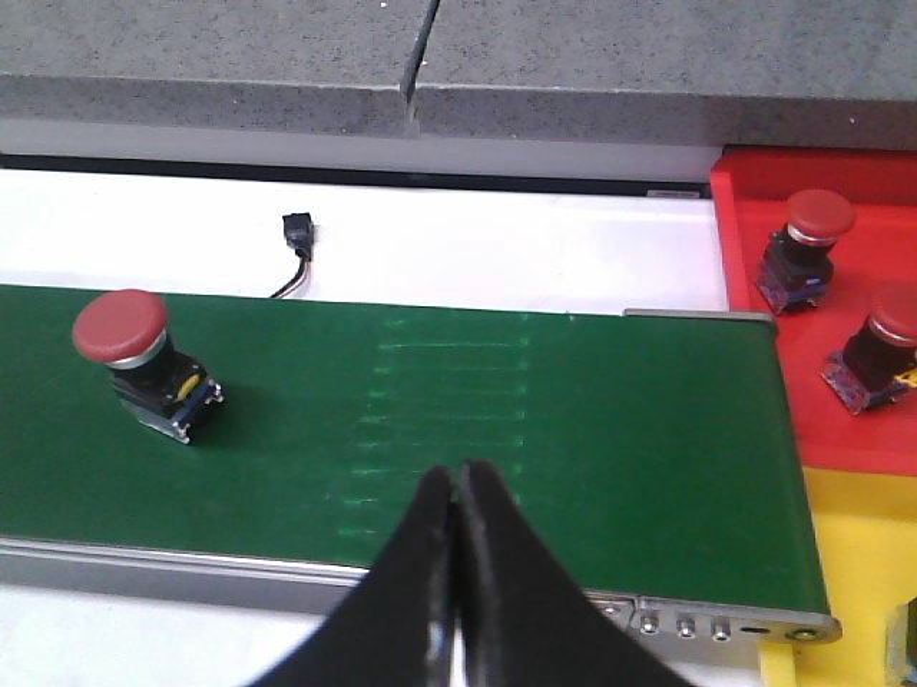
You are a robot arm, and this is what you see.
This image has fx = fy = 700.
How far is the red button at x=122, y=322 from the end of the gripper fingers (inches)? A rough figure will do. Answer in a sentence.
Right now, the red button at x=122, y=322 is 10 in from the gripper tips.
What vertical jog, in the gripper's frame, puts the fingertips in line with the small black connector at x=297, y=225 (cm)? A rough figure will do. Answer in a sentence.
In the gripper frame, the vertical correction needed to align with the small black connector at x=297, y=225 is 4 cm down.
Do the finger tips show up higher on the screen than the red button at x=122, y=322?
No.
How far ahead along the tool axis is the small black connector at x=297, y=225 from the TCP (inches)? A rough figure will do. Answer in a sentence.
Only counting the approach direction, the small black connector at x=297, y=225 is forward of the fingertip plane by 16 in.
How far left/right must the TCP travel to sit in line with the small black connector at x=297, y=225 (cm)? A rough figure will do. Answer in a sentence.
The off-center distance of the small black connector at x=297, y=225 from the gripper centerline is 12 cm left.
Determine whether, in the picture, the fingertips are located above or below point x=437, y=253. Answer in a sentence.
The fingertips appear below point x=437, y=253 in the picture.
